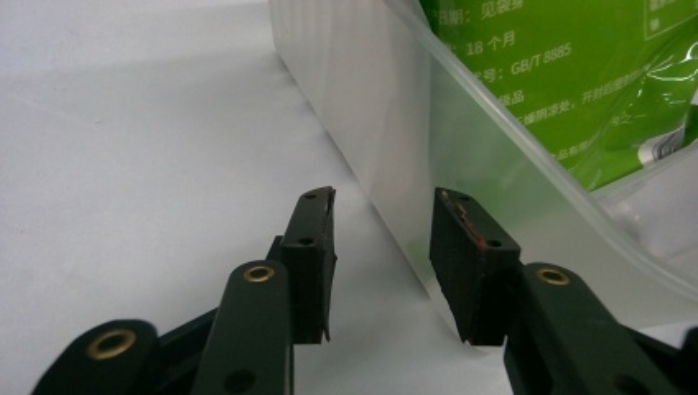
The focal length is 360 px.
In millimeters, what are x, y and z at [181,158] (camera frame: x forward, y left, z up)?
(171, 80, 19)

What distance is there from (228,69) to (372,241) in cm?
13.5

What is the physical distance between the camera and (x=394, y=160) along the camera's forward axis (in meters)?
0.13

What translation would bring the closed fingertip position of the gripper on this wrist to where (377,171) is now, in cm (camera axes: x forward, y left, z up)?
(3.7, -0.2, 1.8)

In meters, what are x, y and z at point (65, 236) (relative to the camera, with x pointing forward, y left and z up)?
(0.142, 0.114, -0.015)

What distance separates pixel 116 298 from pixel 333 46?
129 millimetres

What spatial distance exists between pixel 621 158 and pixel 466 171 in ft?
0.57

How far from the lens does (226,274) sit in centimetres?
14.3

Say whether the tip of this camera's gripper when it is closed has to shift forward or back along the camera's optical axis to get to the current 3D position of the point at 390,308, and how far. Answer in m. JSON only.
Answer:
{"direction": "forward", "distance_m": 0.032}

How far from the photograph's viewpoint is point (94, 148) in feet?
0.55

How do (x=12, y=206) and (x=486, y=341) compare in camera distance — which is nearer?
(x=486, y=341)

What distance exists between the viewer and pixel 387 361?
13.4 cm

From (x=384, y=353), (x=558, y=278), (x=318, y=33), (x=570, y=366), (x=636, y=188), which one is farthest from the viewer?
(x=636, y=188)

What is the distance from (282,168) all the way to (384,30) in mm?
88

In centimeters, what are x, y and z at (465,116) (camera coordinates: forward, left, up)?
(9.0, -2.9, 2.1)

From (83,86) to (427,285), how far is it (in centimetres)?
20.2

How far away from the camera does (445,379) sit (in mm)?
133

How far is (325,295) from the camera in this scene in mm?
80

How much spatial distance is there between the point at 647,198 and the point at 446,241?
0.612ft

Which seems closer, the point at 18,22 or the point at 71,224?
the point at 71,224

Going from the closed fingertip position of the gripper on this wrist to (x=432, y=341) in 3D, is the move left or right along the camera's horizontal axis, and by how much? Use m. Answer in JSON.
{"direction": "right", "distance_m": 0.023}

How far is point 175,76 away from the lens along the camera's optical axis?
7.93 inches

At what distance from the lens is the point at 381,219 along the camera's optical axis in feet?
0.55

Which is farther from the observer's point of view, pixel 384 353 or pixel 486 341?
pixel 384 353

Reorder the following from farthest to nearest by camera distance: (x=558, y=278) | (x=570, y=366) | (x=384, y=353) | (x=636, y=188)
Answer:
(x=636, y=188), (x=384, y=353), (x=558, y=278), (x=570, y=366)

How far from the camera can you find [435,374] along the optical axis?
5.26 inches

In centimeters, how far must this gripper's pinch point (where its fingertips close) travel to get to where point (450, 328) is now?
6.3
